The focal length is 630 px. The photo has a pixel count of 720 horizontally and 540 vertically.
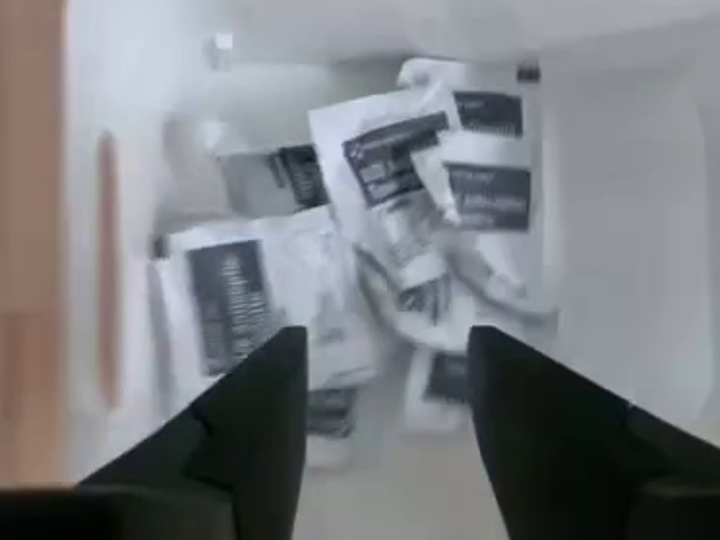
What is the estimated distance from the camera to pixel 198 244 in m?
0.162

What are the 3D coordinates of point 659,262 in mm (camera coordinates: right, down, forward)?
(98, -3, 210)

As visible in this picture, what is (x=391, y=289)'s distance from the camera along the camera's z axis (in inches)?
6.99

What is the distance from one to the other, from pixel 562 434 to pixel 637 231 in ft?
0.512

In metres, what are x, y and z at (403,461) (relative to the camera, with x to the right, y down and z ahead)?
(0.013, 0.057, 0.189)

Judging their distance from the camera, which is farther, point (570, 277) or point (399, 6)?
point (570, 277)

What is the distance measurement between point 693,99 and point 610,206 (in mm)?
46

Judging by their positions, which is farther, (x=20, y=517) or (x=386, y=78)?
(x=386, y=78)

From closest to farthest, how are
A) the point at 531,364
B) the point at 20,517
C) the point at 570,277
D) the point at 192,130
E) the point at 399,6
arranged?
the point at 20,517 < the point at 531,364 < the point at 399,6 < the point at 192,130 < the point at 570,277

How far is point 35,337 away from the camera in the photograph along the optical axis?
0.588 feet

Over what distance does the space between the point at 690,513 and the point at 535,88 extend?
0.166m

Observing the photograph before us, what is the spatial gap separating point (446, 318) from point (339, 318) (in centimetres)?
3.2

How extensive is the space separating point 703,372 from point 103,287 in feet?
0.619

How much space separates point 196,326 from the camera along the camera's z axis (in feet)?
0.538

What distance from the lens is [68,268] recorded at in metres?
0.106

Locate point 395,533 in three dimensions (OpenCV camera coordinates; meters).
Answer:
(0.010, 0.078, 0.190)

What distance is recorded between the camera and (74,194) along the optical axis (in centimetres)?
10.7

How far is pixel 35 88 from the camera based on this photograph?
0.178 metres

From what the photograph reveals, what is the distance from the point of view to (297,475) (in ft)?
0.300

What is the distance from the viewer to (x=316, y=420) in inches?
7.19

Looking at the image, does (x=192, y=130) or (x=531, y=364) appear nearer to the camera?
(x=531, y=364)

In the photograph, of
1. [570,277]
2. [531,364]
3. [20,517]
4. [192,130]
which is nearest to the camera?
[20,517]

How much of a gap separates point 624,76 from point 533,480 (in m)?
0.164
